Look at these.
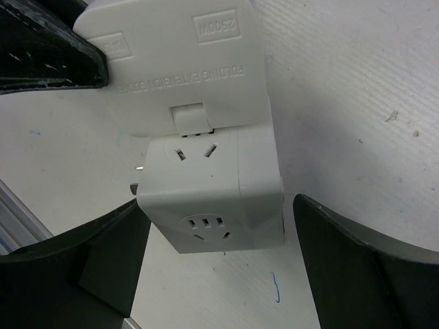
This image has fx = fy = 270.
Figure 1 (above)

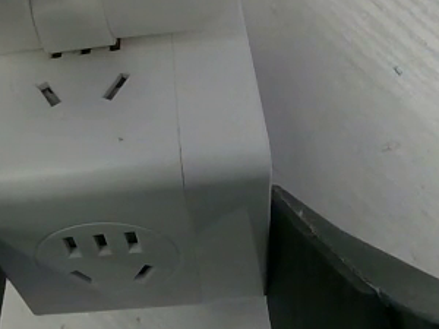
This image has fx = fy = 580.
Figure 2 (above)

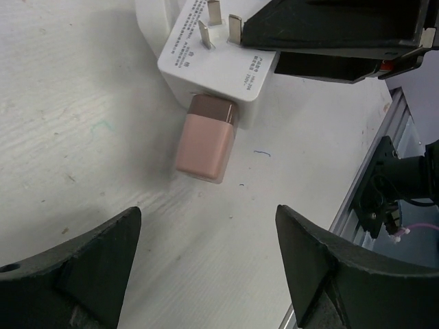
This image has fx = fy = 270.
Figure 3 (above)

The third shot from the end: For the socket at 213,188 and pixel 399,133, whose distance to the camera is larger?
pixel 399,133
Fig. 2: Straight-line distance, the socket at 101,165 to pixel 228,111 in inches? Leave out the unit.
1.0
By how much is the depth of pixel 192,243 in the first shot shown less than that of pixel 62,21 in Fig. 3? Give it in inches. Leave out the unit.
1.2
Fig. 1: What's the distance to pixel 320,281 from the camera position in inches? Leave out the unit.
4.3
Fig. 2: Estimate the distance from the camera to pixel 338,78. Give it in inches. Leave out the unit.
6.7
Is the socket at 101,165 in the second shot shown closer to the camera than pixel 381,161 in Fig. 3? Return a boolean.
True
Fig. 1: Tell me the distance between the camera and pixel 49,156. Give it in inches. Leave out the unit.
10.1
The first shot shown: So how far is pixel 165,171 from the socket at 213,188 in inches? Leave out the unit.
0.9
